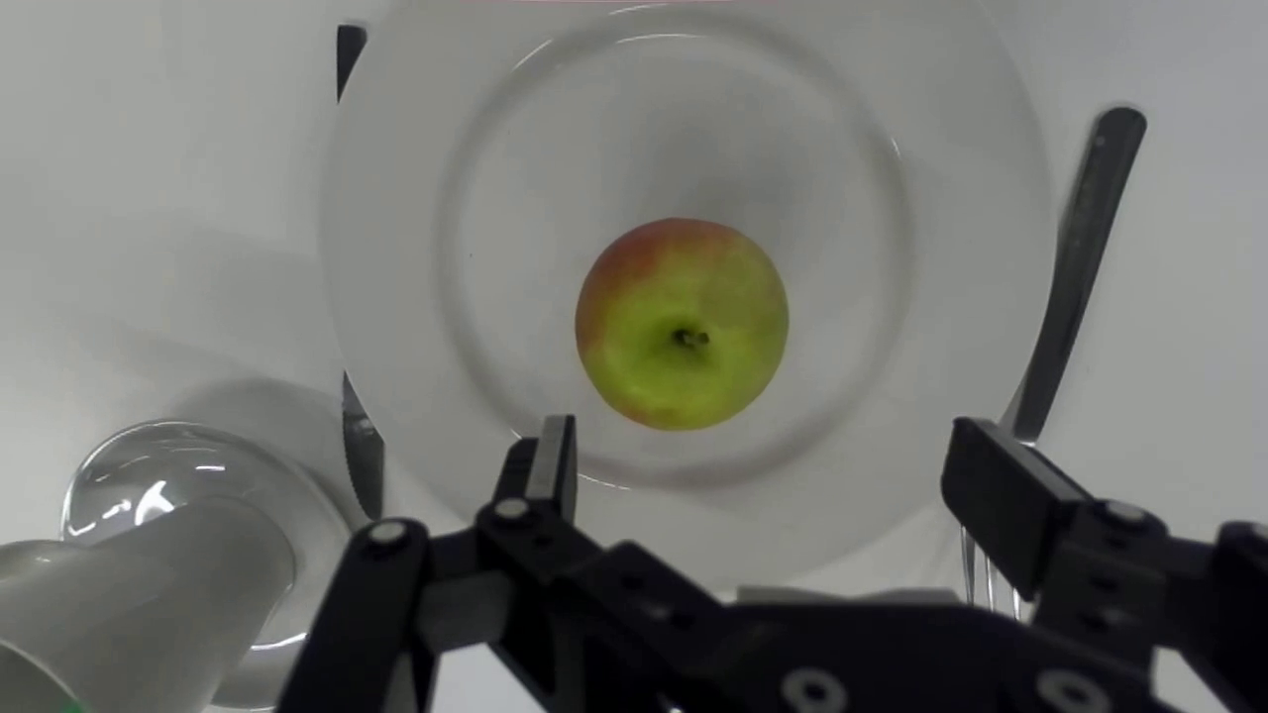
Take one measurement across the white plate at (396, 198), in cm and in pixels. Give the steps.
True size ≈ 26.7 cm
Opposite edges: (328, 295), (1047, 295)
Size in the image = 1047 − 328 = 719 px
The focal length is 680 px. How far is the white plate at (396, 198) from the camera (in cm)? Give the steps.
Depth = focal length × true size / size in the image = 680 × 26.7 / 719 = 25.3 cm
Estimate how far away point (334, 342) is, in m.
0.29
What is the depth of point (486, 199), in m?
0.26
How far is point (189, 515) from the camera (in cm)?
28.4
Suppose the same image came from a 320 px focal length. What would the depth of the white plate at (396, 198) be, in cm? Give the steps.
Depth = focal length × true size / size in the image = 320 × 26.7 / 719 = 11.9 cm
